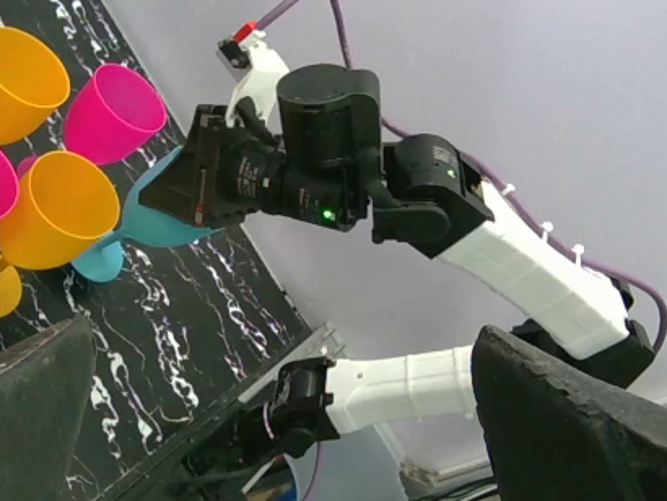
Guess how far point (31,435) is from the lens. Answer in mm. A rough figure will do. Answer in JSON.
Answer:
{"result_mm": 110}
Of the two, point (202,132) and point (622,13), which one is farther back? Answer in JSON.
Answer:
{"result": "point (622,13)"}
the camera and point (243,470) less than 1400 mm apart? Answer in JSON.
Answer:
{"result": true}
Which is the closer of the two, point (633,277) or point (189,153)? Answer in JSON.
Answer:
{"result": "point (189,153)"}
